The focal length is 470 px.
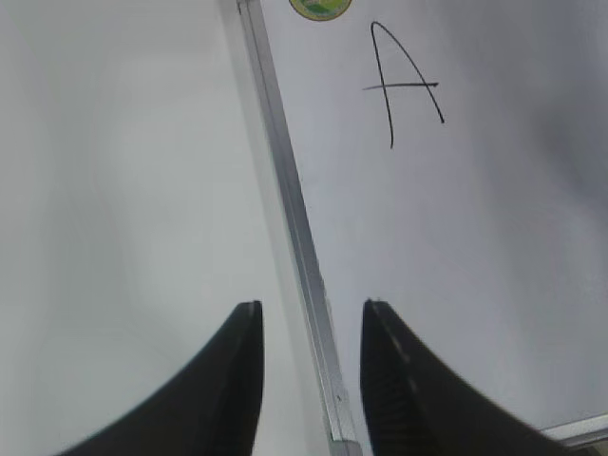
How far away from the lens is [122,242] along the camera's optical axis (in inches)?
14.80

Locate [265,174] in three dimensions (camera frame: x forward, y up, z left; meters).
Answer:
(0.386, 0.032, 0.032)

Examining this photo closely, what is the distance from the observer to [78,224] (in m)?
0.375

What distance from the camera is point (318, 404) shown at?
1.213 ft

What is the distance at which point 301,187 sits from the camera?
15.15 inches

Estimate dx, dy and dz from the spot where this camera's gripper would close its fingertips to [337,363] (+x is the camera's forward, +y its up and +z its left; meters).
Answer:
(0.252, -0.085, -0.024)

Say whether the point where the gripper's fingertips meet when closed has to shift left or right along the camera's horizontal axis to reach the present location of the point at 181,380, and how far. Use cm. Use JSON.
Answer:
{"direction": "left", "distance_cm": 2.4}

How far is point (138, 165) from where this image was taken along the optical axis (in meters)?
0.382

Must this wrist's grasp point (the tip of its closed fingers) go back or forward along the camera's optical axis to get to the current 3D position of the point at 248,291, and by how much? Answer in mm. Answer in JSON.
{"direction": "forward", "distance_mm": 257}

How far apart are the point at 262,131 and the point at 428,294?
19.1 centimetres

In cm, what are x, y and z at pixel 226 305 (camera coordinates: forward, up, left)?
(37.5, -7.4, 6.2)

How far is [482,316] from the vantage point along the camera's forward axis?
1.250ft

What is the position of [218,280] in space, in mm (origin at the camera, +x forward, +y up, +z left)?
(376, -55, 69)

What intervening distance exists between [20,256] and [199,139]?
0.549 ft

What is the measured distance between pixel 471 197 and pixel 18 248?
0.367m

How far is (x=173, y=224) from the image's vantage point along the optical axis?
379 mm

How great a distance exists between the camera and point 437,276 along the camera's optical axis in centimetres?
38.3

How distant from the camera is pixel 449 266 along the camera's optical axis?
38.4 centimetres

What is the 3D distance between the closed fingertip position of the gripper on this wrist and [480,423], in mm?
56

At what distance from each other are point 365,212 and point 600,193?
0.199 metres

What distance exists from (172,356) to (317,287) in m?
0.126

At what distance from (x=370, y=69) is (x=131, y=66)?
19.9cm
